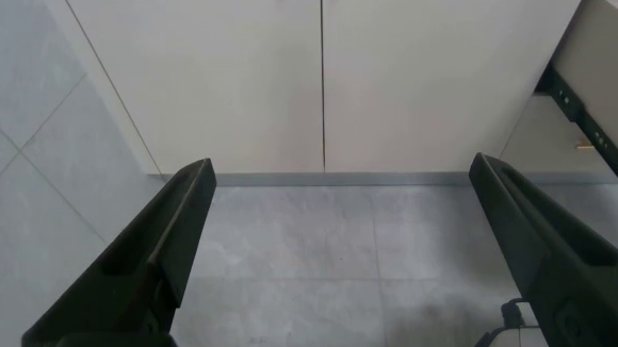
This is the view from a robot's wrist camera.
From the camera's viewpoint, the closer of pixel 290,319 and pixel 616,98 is pixel 616,98.
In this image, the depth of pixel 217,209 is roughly 0.967 metres.
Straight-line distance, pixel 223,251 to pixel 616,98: 0.840 metres.
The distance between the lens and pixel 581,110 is 0.571 metres.
